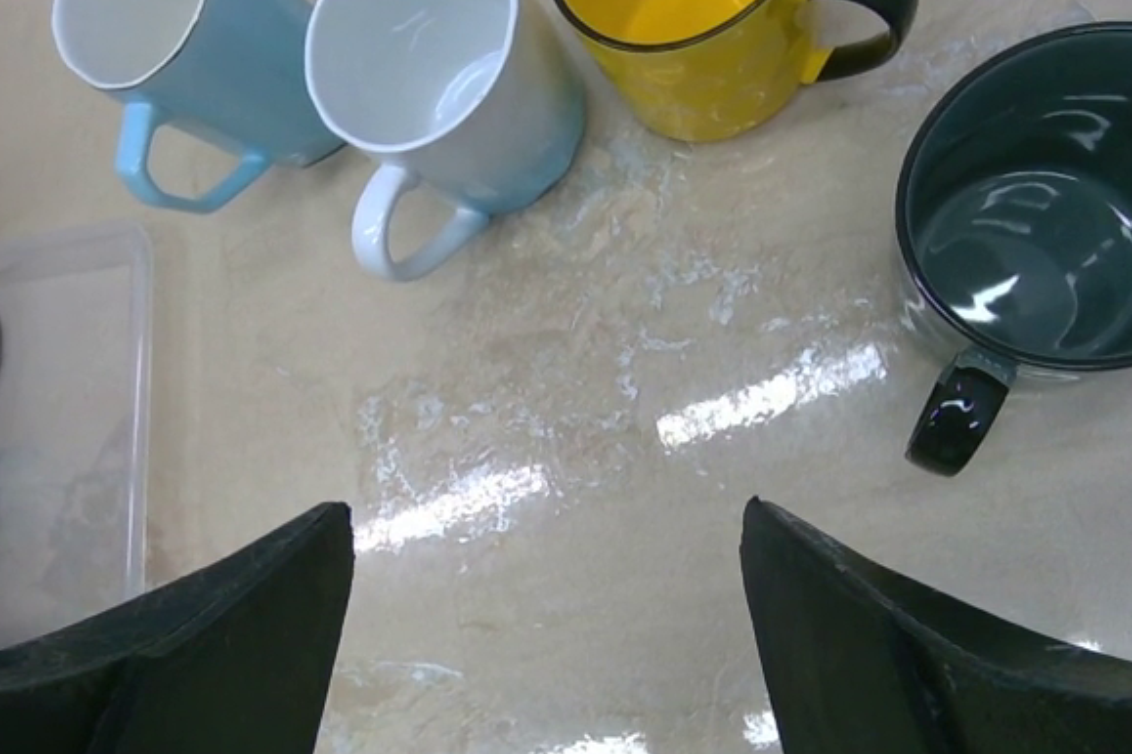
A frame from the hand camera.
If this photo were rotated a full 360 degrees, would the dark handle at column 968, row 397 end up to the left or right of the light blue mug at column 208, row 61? right
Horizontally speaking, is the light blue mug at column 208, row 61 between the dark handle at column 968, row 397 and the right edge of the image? no
